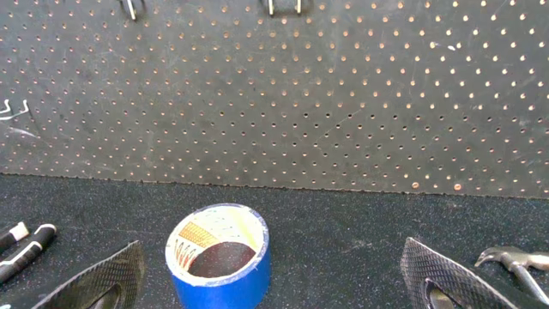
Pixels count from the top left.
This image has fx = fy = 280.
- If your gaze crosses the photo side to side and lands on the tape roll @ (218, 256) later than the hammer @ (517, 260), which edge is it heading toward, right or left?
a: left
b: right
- a: left
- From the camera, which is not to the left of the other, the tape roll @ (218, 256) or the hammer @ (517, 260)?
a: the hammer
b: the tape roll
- a: the hammer
